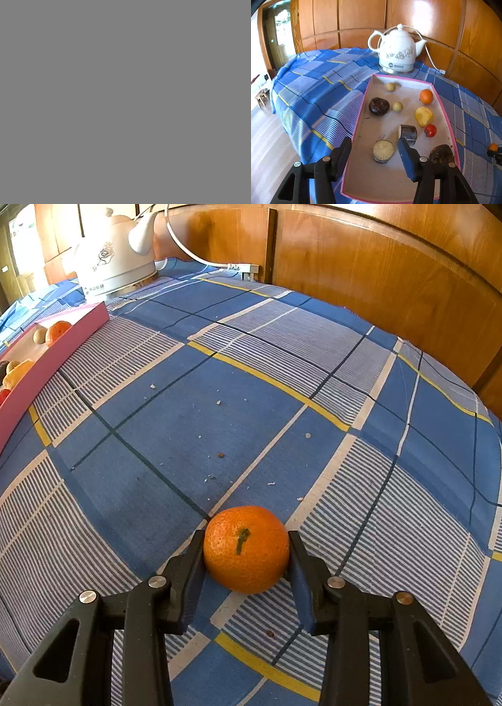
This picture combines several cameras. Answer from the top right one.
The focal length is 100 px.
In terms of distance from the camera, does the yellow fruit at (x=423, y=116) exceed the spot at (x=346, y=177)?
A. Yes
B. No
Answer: A
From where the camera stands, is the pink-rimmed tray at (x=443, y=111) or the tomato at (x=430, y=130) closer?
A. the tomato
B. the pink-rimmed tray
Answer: A
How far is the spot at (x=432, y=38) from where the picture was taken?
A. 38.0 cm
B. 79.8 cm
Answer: A
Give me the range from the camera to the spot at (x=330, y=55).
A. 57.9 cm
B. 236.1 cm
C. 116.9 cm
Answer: A
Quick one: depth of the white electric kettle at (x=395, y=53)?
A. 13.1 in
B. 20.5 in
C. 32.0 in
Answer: A
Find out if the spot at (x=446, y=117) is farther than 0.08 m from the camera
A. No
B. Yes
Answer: B
